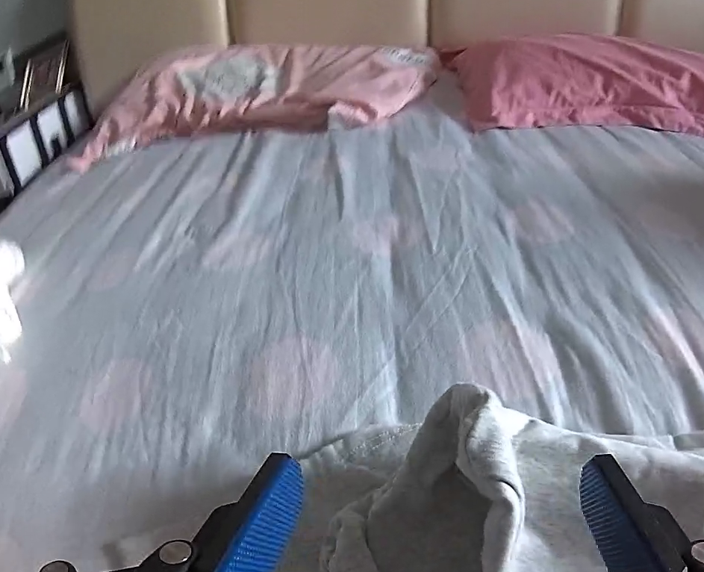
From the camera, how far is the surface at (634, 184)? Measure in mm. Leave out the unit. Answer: 476
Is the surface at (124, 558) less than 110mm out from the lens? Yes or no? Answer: no
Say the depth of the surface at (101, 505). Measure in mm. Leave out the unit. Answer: 252
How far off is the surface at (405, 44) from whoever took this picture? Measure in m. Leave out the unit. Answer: 0.975
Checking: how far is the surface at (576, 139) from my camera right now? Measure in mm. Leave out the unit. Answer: 591
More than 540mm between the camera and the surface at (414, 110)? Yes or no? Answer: yes
